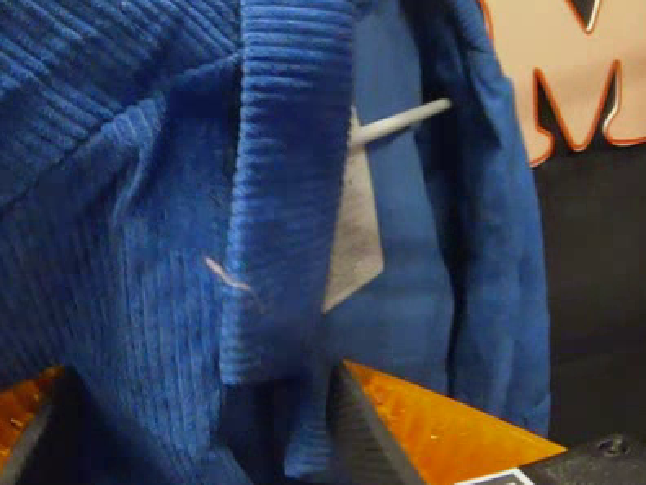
From where this photo was taken, how far away is the spot at [552, 149] in meters? Digits only. -> 0.600
Estimate the camera's range to the spot at [638, 80]. Use meters. Digits only. -> 0.570
Camera distance of the spot at [532, 15] in meters? Digits only. -> 0.526
Distance of the spot at [638, 80] relative to the spot at [116, 338] in meters? Digits only. -> 0.698
Which one is farther, camera-wise: the spot at [601, 35] or the spot at [263, 77]? -> spot at [601, 35]
What's the camera depth reading for the spot at [116, 338] in meters? Digits only. -> 0.122
